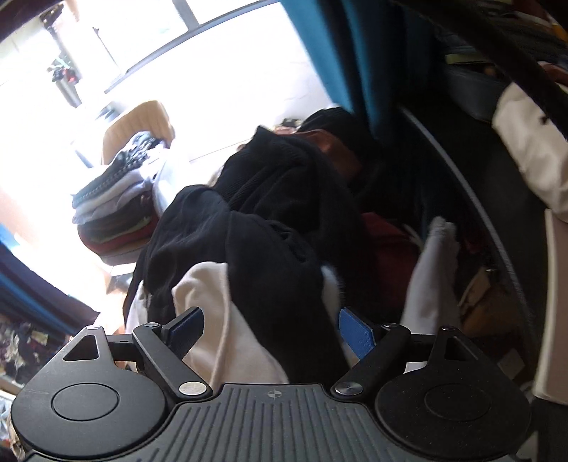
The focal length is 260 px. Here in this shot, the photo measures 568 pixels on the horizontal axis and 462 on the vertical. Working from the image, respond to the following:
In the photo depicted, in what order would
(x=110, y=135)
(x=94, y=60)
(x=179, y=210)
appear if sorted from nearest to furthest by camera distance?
(x=179, y=210) < (x=110, y=135) < (x=94, y=60)

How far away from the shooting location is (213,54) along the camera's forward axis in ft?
4.91

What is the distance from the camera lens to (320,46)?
13.94 inches

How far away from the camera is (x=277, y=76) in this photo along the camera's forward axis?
1623 mm

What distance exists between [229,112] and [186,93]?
0.38 m

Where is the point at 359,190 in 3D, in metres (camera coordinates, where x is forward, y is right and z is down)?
(0.367, 0.126, -0.081)

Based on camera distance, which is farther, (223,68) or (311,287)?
(223,68)

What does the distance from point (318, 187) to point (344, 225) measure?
0.193ft

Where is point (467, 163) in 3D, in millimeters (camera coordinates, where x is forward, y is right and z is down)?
(219, 209, -88)

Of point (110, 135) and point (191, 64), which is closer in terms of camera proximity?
point (110, 135)

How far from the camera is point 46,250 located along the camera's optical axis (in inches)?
46.21

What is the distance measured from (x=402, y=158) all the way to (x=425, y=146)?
0.577 ft

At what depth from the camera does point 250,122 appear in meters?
1.93

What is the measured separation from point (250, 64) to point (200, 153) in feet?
2.99

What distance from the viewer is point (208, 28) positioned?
1.37 meters

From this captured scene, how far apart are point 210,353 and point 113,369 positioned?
6.87 inches

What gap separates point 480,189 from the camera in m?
0.20

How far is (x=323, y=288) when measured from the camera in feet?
0.81

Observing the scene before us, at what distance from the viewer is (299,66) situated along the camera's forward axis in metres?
1.54

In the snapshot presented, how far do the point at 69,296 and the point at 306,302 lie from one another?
1.45m

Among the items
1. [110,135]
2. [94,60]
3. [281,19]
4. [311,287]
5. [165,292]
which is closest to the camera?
[311,287]

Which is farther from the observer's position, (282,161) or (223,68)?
(223,68)

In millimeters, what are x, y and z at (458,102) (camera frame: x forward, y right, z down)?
(275, 272, -209)
